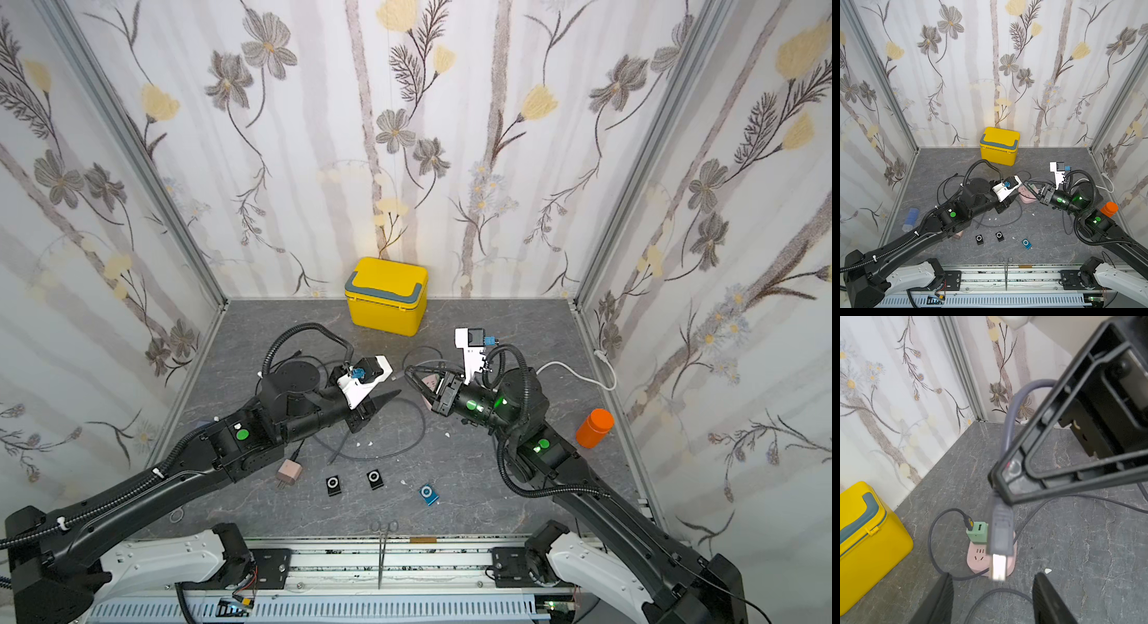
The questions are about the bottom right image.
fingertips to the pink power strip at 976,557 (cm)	33.2
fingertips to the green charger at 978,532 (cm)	30.8
